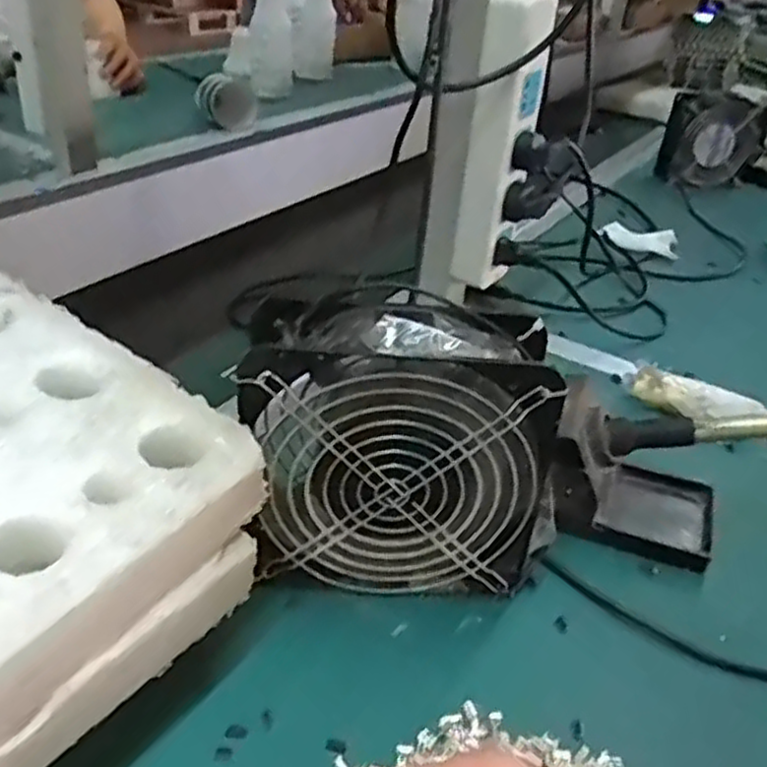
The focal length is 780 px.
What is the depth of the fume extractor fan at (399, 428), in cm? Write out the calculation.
Edges: (235, 399), (565, 399)
True size ≈ 16.9 cm
Size in the image = 565 − 235 = 330 px
Depth = focal length × true size / size in the image = 780 × 16.9 / 330 = 39.9 cm
